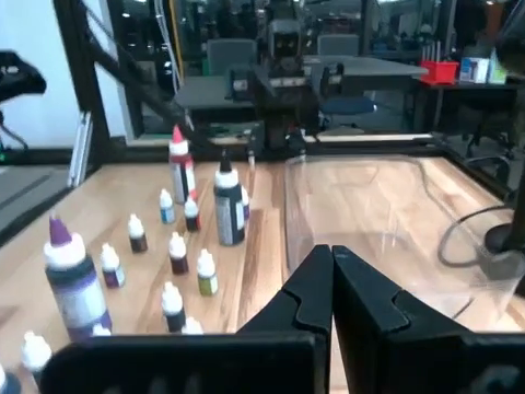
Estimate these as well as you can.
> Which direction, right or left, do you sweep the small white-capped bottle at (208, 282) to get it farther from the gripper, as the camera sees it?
left
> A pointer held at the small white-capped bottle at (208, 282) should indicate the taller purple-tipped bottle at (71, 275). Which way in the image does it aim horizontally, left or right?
left
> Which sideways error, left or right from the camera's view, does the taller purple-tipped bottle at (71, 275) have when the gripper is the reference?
left
